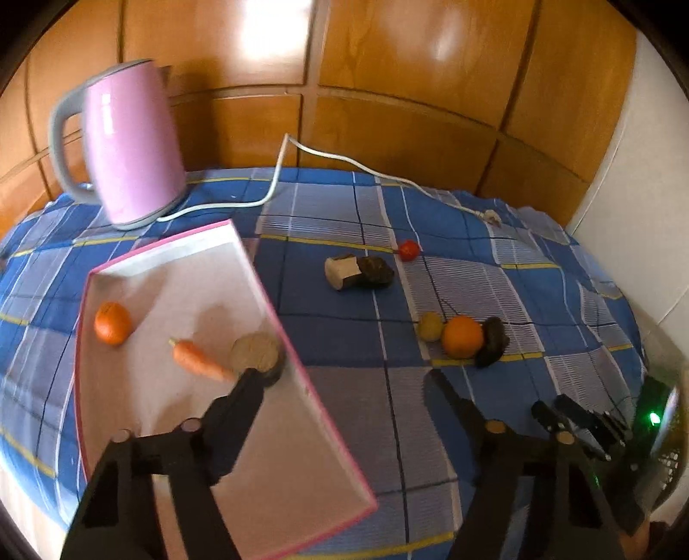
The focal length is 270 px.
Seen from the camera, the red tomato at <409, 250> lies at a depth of 30.8 centimeters.
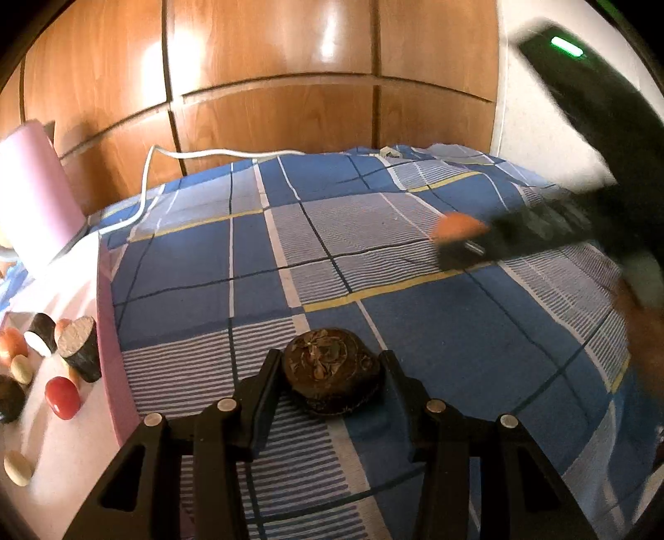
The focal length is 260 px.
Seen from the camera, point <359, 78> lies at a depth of 37.0 centimeters.
